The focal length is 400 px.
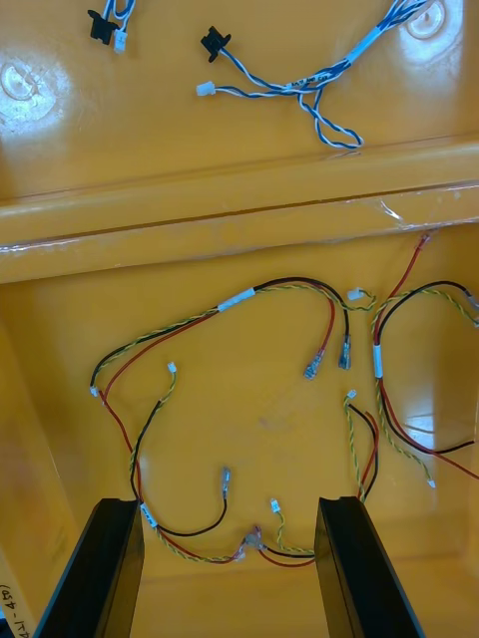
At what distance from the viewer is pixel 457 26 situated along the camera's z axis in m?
0.193

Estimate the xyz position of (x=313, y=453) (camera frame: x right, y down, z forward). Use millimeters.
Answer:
(58, 95, 277)

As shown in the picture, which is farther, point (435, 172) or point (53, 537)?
point (53, 537)

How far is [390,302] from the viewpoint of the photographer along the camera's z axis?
239mm

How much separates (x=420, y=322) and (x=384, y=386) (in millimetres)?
48

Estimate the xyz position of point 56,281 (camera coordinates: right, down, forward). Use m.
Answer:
(-0.105, -0.022, 0.237)

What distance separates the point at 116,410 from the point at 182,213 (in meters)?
0.159

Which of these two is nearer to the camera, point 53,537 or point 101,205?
point 101,205

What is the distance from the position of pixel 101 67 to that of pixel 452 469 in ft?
1.107

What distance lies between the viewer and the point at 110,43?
195 mm

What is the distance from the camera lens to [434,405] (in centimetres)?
26.4

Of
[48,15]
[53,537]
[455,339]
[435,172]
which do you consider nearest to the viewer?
[435,172]

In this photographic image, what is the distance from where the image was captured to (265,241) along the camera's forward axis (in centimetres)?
16.5

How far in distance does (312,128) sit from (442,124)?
0.228 feet

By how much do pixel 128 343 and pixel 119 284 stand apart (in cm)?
3.8

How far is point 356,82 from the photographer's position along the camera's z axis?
201mm

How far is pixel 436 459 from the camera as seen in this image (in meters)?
0.278

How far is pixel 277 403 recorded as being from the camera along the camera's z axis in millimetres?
264

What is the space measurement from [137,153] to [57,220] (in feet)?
0.240

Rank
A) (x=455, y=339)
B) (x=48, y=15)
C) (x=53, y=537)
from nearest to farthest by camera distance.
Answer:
(x=48, y=15), (x=455, y=339), (x=53, y=537)

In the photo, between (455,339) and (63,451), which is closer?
(455,339)

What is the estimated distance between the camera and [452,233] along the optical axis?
0.225 m

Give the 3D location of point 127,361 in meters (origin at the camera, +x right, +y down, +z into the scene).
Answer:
(-0.067, 0.028, 0.254)
